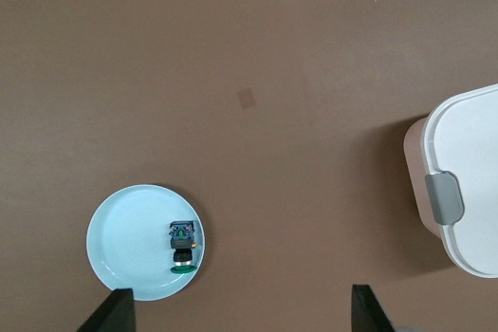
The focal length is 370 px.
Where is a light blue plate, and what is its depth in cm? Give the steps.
Pixel: (129, 251)
Edge pixels: (91, 219), (200, 263)
Apparent span = sqrt((200 - 91)**2 + (263 - 219)**2) = 118 px
Actual span ~ 18.6 cm
Distance from the camera = focal length * actual span / apparent span = 370 * 18.6 / 118 = 58.3 cm
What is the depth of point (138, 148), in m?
0.592
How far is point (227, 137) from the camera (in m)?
0.596
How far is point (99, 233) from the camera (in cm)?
58.6
